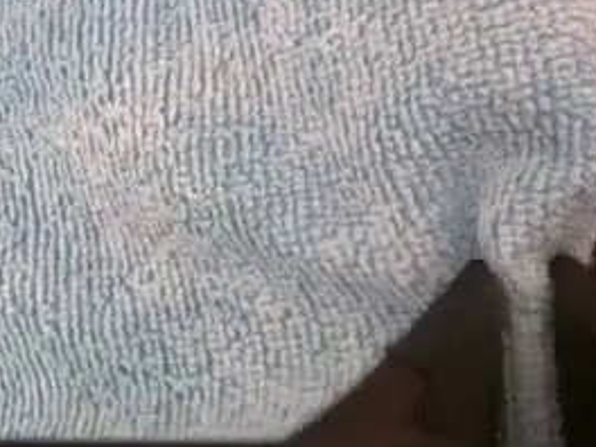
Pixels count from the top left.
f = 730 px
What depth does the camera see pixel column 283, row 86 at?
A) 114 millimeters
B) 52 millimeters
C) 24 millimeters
A
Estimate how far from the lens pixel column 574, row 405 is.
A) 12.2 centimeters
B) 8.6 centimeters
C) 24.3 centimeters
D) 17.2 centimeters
B
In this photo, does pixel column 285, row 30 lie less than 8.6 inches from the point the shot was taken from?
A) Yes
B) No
A
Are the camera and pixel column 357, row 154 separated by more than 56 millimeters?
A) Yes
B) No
A
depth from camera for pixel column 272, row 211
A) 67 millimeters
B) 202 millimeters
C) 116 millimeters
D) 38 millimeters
C
